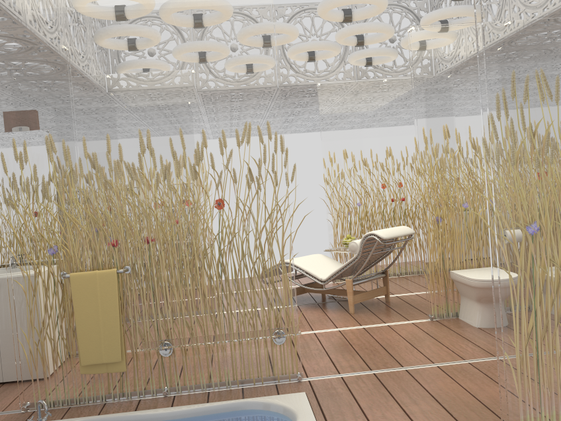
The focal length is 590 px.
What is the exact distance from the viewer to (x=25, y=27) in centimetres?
364

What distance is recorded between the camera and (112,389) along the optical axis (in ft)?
12.3

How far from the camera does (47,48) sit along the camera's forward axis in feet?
12.0

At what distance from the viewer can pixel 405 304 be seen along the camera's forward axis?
19.6 feet

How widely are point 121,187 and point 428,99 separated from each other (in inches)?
112

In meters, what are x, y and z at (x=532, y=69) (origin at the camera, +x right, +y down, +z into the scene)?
(1.14, -0.63, 2.64)

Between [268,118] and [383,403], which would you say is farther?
[268,118]

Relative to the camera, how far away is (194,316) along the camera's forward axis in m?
3.78

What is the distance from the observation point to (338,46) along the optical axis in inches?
298

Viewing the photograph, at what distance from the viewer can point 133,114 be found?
3714mm

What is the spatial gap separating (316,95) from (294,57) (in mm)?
2140

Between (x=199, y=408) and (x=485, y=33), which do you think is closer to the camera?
(x=485, y=33)

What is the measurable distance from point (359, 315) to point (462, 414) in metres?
2.56

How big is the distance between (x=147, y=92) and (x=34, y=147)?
779 mm

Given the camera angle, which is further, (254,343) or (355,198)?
(355,198)

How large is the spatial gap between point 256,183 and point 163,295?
93 cm

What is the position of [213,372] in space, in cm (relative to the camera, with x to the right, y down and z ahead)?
(-44, 105, 380)

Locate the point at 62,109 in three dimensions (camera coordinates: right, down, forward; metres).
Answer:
(-1.36, -0.63, 3.68)

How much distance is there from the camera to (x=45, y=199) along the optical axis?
368 centimetres

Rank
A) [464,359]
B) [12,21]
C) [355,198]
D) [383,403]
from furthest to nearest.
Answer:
1. [355,198]
2. [464,359]
3. [12,21]
4. [383,403]

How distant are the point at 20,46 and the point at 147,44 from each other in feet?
2.53

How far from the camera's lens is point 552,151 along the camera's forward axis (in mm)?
2658

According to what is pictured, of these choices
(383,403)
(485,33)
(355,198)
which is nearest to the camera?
(485,33)
